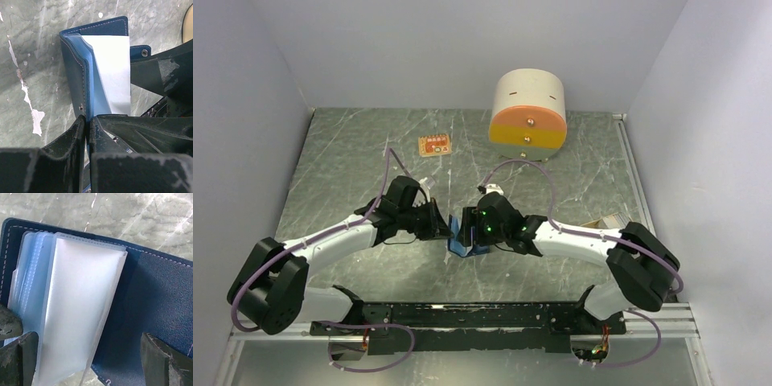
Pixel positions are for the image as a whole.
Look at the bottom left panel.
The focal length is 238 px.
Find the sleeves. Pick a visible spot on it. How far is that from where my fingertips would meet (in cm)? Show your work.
Where the fingertips would meet: pixel (89, 338), depth ≈ 14.9 cm
Sleeves: pixel (80, 298), depth ≈ 13.6 cm
Ahead = object depth - fingertip depth = 13.6 - 14.9 = -1.3 cm
Right of the fingertips ≈ -0.4 cm
Down from the fingertips ≈ -2.4 cm
Distance = √(ahead² + right² + down²) = √((-1.3)² + (-0.4)² + (-2.4)²) = 2.8 cm
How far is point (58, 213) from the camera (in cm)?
21.0
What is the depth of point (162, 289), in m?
0.131
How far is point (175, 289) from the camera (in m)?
0.125
